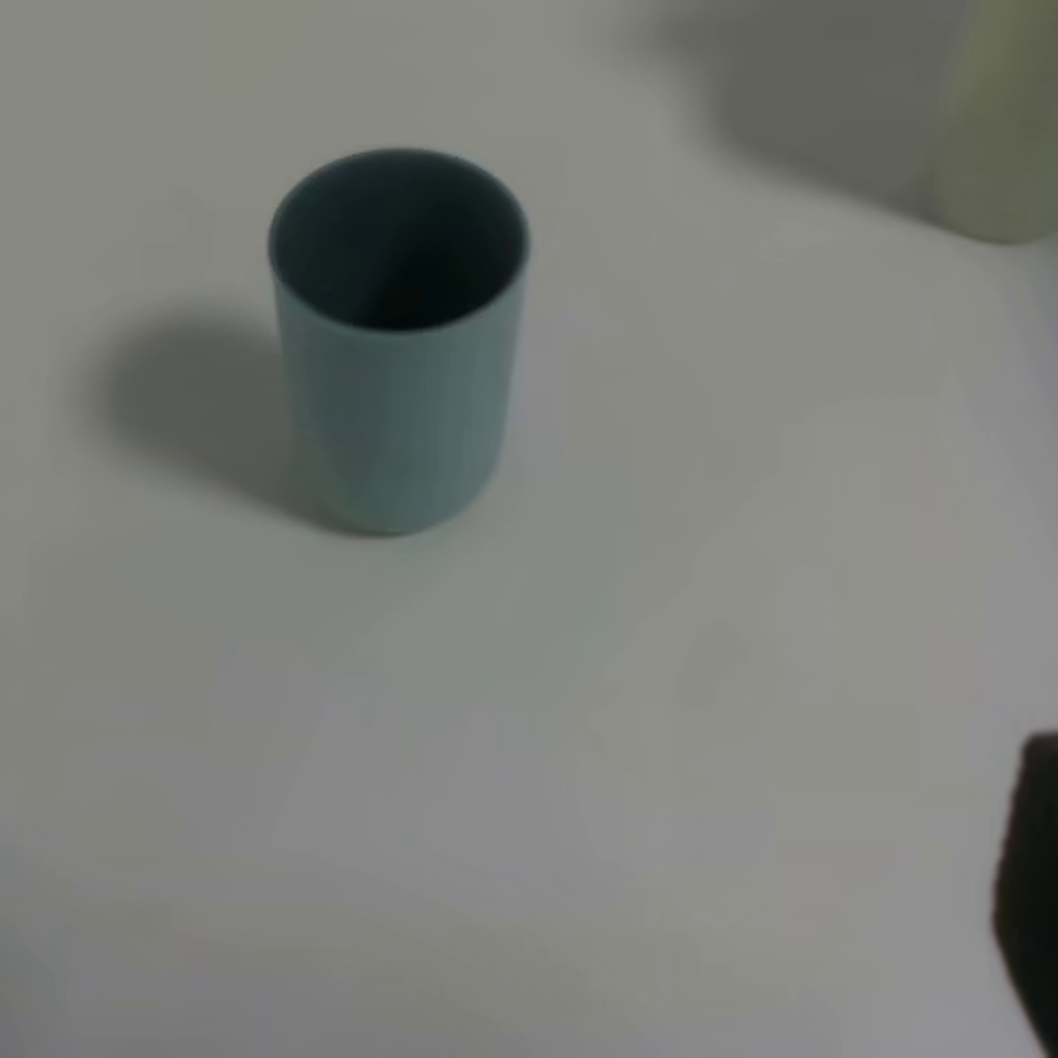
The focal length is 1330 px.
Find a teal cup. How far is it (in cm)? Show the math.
Location: (400, 247)
Opposite edges: (398, 150), (398, 532)
Size in the image = 532 - 150 = 382 px
Actual size ~ 10.6 cm
Distance from the camera = focal length * actual size / size in the image = 1330 * 10.6 / 382 = 36.9 cm
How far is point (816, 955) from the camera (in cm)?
31.8
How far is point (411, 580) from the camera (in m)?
0.378
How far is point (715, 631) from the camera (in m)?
0.367
